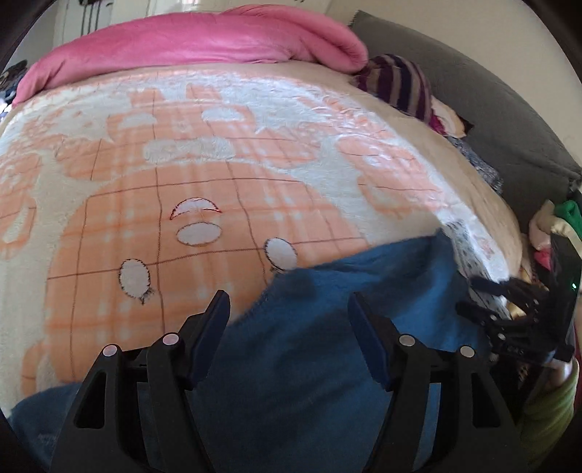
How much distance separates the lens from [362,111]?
49.7 centimetres

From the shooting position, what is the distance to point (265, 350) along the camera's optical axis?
0.390 ft

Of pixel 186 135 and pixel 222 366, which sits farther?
pixel 186 135

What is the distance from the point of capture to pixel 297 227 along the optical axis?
20.0cm

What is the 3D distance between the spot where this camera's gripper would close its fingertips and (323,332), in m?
0.035

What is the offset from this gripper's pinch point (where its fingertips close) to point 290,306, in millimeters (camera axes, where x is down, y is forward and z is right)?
(7, 7, 1)

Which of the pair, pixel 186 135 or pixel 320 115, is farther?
pixel 320 115

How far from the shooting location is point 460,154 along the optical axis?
0.747 m

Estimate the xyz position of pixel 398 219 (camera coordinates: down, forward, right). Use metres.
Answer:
(-0.026, 0.254, 0.136)

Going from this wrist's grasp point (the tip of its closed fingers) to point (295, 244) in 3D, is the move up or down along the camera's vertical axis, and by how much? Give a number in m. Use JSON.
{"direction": "up", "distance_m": 0.031}

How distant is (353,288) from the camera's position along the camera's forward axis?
0.159 meters

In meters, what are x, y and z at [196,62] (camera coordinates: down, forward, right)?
(-0.519, 0.455, -0.271)

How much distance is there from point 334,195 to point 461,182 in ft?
1.678

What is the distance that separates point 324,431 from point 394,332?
0.087m

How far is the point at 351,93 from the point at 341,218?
0.664 m

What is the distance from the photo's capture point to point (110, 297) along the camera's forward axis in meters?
0.114

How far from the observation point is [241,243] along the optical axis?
0.174 metres

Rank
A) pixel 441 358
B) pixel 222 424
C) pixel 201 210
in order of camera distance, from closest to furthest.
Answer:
pixel 441 358, pixel 222 424, pixel 201 210

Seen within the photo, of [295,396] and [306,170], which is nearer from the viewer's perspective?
[295,396]

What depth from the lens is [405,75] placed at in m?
0.718

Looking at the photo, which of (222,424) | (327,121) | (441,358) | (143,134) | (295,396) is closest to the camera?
(441,358)

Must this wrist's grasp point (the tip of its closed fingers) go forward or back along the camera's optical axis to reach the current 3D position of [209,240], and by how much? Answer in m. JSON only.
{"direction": "forward", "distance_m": 0.037}

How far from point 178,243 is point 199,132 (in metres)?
0.163

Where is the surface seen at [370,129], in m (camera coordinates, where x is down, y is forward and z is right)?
(-0.229, 0.401, 0.168)

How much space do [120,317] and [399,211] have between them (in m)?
0.311

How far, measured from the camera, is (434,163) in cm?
46.4

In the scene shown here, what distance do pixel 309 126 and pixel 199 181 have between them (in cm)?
21.8
